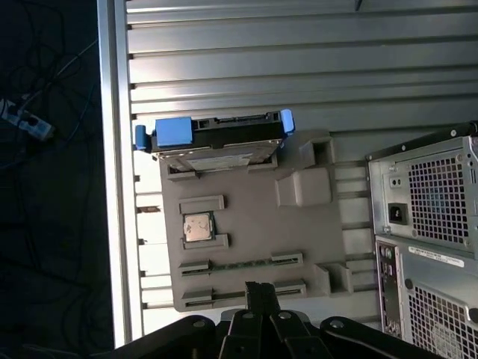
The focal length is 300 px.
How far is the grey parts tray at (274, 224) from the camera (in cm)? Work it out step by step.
Physical size ≈ 21.5 cm
Edges: (167, 230), (338, 210)
Size in pixels = √((338 − 167)² + (230 − 210)²) = 172 px
Distance = focal length × physical size ÷ size in pixels = 300 × 21.5 ÷ 172 = 37.5 cm
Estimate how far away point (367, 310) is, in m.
0.372
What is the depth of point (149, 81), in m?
0.379
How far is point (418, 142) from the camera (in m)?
0.271
